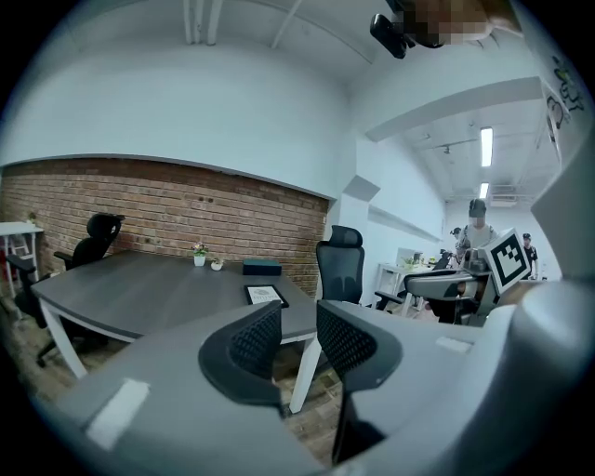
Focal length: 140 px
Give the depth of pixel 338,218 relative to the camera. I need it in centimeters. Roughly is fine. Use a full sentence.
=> The z-distance from the camera to pixel 338,218 is 125 cm.
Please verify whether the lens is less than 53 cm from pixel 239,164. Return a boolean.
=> false
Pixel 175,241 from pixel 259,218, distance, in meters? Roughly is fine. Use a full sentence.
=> From pixel 175,241 to pixel 259,218 it is 0.66 m.
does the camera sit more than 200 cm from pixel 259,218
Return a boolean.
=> false
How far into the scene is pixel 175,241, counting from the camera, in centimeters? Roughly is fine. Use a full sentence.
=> From the lens, pixel 175,241 is about 81 cm away.
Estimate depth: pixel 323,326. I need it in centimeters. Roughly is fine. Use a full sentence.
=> The camera is separated from pixel 323,326 by 9 cm.
